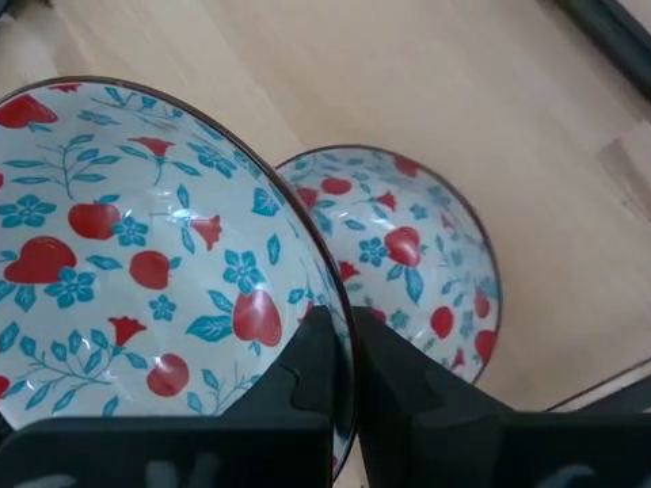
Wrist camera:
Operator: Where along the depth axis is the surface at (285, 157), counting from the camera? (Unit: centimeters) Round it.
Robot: 26 centimeters
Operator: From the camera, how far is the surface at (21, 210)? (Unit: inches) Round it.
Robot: 5 inches
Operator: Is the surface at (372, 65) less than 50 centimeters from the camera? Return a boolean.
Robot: true
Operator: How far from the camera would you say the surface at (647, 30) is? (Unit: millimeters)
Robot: 324 millimeters
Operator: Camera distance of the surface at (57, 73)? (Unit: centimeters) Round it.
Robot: 50 centimeters
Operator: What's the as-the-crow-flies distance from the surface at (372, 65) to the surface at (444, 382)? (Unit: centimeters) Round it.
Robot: 21 centimeters
